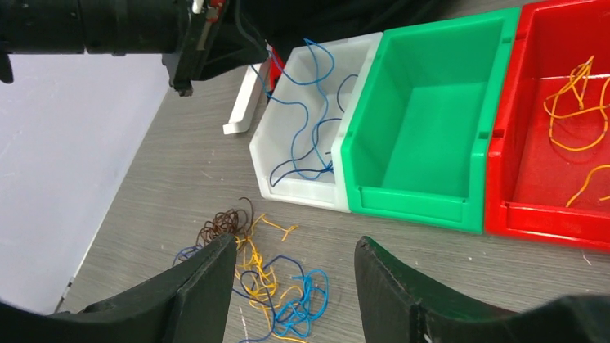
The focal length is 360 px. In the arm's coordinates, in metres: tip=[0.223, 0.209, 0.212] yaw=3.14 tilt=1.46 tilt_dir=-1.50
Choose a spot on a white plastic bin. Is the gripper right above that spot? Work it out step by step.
White plastic bin: pixel (320, 192)
Where the gripper would land: (426, 330)
Gap right in the image ≈ -0.070 m
Gap up in the image ≈ 0.137 m
Image right, in the arm's axes = (cos(yaw), sin(yaw)) = (cos(3.14), sin(3.14)) = (-1.000, 0.002)
Image up, in the arm's axes = (-sin(yaw), cos(yaw)) = (-0.002, -1.000)
Move = gap right · image right + gap up · image up = -0.070 · (-1.000, 0.002) + 0.137 · (-0.002, -1.000) = (0.070, -0.137) m
New position = tip + move = (0.223, 0.209) + (0.070, -0.137) = (0.293, 0.072) m
Length of the move = √(0.070² + (-0.137)²) = 0.154 m
Lined up (within 0.02 m)? 0.154 ≥ 0.02, so no
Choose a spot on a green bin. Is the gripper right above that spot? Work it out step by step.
Green bin: pixel (415, 143)
Where the gripper would land: (426, 330)
Gap right in the image ≈ 0.027 m (measured in the arm's xy plane; from this camera angle, the point appears left of the landing spot)
Gap up in the image ≈ 0.184 m
Image right, in the arm's axes = (cos(yaw), sin(yaw)) = (cos(3.14), sin(3.14)) = (-1.000, 0.002)
Image up, in the arm's axes = (-sin(yaw), cos(yaw)) = (-0.002, -1.000)
Move = gap right · image right + gap up · image up = 0.027 · (-1.000, 0.002) + 0.184 · (-0.002, -1.000) = (-0.027, -0.184) m
New position = tip + move = (0.223, 0.209) + (-0.027, -0.184) = (0.196, 0.025) m
Length of the move = √((-0.027)² + (-0.184)²) = 0.186 m
Lined up (within 0.02 m)? 0.186 ≥ 0.02, so no
